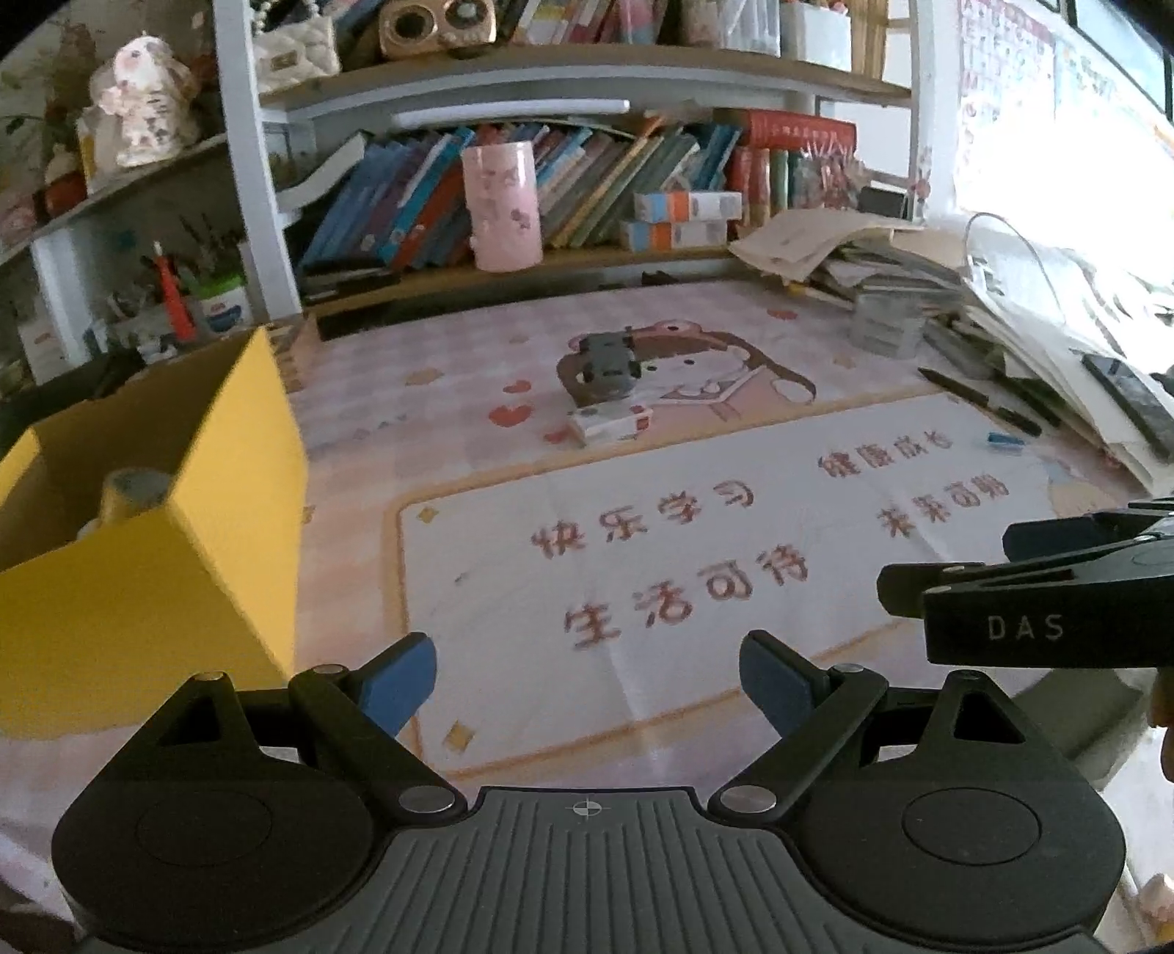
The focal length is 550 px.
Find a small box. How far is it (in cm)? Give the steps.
Location: (609, 422)
Edge pixels: (572, 429), (650, 414)
Apparent size = sqrt((650 - 572)^2 + (429 - 414)^2) = 79 px
Real size ≈ 5.5 cm
Distance = focal length * real size / apparent size = 550 * 5.5 / 79 = 38.3 cm
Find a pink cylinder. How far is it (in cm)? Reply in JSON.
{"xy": [499, 173], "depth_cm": 51.9}
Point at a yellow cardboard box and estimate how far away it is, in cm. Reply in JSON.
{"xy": [218, 544], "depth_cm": 18.0}
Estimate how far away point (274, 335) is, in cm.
47.9
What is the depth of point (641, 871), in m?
0.05
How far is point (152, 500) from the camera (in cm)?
22.6
